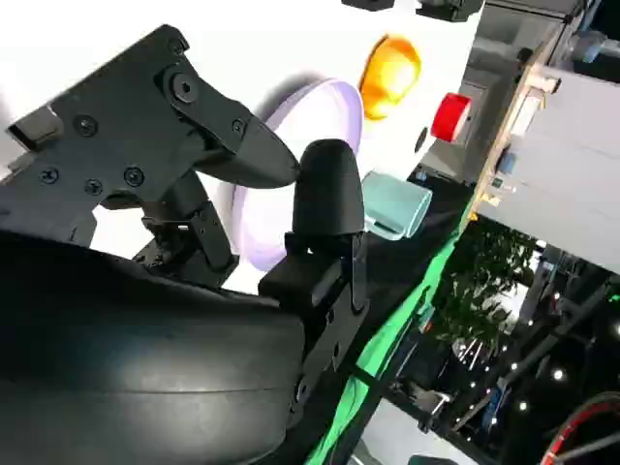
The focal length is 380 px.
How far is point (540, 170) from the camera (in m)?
2.23
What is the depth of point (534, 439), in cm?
433.1
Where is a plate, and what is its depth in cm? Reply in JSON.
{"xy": [274, 207], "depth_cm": 36.1}
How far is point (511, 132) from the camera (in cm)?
209.4
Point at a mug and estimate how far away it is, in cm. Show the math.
Location: (397, 205)
Endpoints: (381, 236), (400, 180)
Span in pixels = sqrt((400 - 381)^2 + (236 - 180)^2) = 59 px
Real span ≈ 8.8 cm
Distance = focal length * real span / span in pixels = 380 * 8.8 / 59 = 56.7 cm
